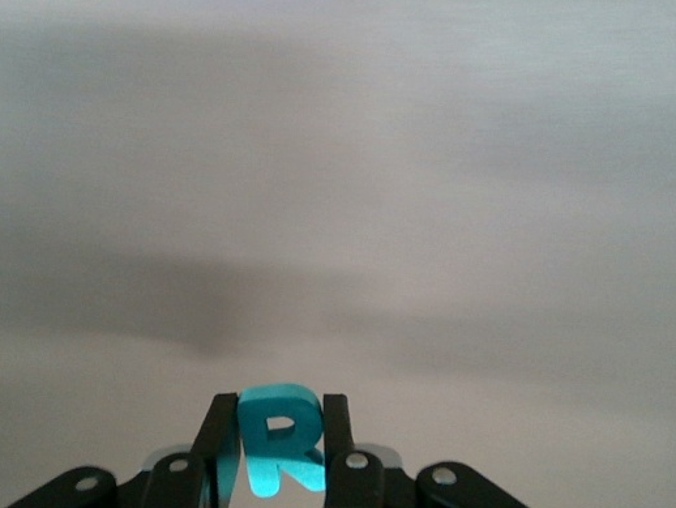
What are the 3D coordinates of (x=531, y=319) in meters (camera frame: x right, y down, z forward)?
(0.088, 0.030, 0.236)

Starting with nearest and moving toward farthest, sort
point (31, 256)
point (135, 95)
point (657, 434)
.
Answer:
point (135, 95), point (31, 256), point (657, 434)

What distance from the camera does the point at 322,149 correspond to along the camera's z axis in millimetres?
202

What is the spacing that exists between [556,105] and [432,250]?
0.248 ft

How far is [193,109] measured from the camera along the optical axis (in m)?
0.194

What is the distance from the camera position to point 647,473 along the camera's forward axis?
0.898ft

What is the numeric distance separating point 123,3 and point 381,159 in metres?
0.114

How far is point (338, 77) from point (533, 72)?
7.5 cm

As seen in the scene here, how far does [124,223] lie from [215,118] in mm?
61

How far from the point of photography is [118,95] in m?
0.191

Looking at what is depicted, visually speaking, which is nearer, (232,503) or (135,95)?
(135,95)

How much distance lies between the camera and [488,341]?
0.239 metres

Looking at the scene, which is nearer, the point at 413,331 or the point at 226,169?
the point at 226,169

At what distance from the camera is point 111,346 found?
23.4 centimetres

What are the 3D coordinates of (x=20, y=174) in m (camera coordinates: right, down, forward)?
(-0.132, -0.033, 0.201)

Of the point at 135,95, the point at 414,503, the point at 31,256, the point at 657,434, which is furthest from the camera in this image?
the point at 657,434

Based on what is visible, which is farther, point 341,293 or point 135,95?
point 341,293

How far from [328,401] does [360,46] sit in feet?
0.419

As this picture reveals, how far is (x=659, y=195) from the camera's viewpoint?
215 mm

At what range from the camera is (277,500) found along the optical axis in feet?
0.898

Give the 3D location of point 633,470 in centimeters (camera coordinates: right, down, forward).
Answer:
(15.3, 11.2, 27.3)

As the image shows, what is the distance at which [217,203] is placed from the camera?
20.9 centimetres

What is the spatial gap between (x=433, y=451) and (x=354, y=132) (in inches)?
6.59
